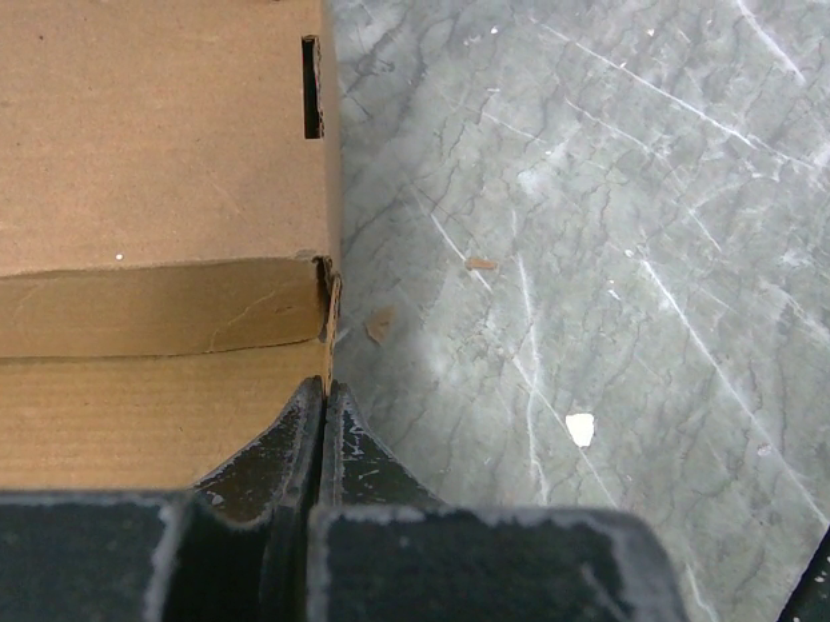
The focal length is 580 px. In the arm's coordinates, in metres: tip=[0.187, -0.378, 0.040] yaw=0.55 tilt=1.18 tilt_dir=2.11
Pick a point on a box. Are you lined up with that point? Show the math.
Box: at (66, 192)
Spot straight below the gripper: (330, 405)
Error right in the image ≈ -0.062 m
Error up in the image ≈ 0.040 m
Image right, in the arm's axes = (cos(yaw), sin(yaw)) = (cos(0.55), sin(0.55)) = (0.853, 0.523)
Image up, in the arm's axes = (-sin(yaw), cos(yaw)) = (-0.523, 0.853)
Move = error right · image right + error up · image up = -0.062 · (0.853, 0.523) + 0.040 · (-0.523, 0.853) = (-0.074, 0.002) m
Target = tip + move = (0.187, -0.378) + (-0.074, 0.002) = (0.113, -0.376) m
Distance to move = √((-0.074)² + 0.002²) = 0.074 m
Lined up (within 0.02 m)? 0.074 ≥ 0.02, so no
